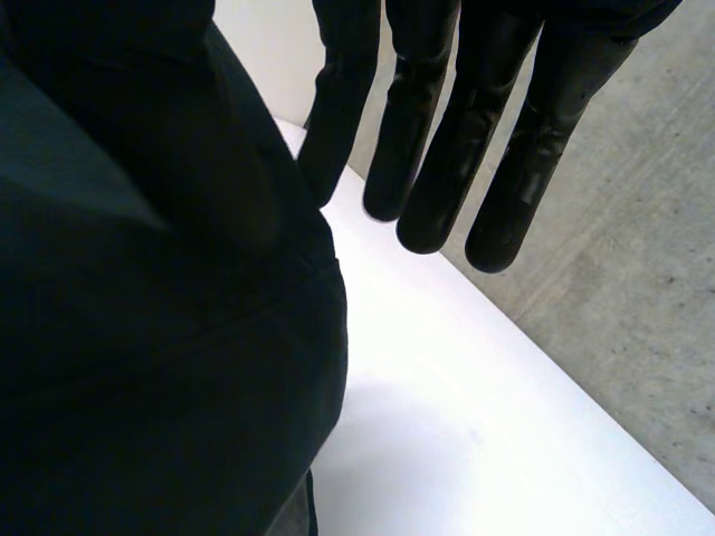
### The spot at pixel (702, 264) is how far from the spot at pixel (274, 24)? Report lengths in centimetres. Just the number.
68.8

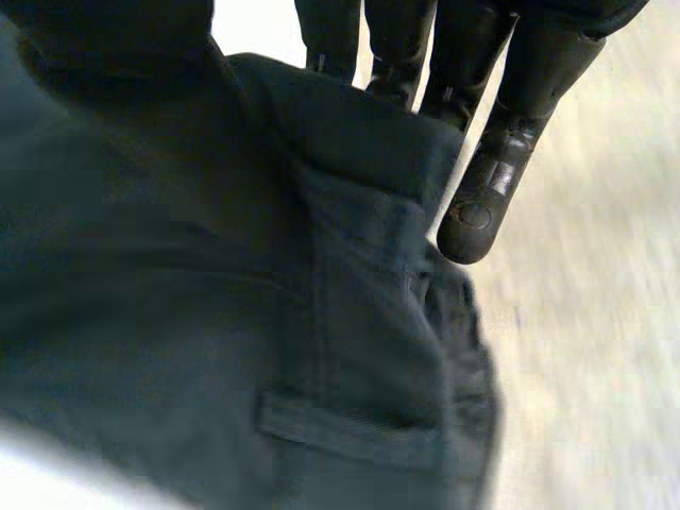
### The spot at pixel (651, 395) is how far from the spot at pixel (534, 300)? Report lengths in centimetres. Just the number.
15.6

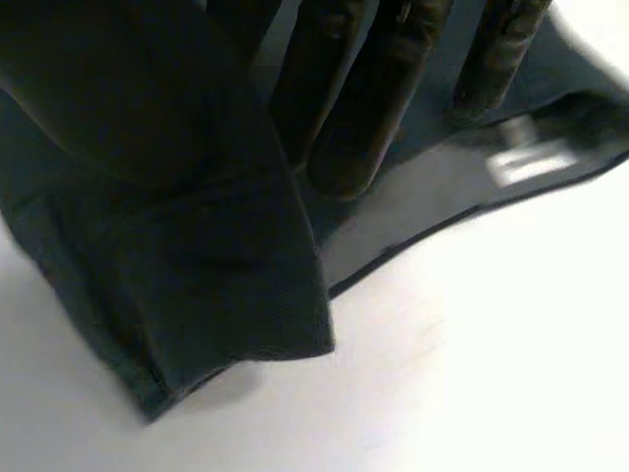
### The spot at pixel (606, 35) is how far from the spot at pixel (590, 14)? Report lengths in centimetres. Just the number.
2.4

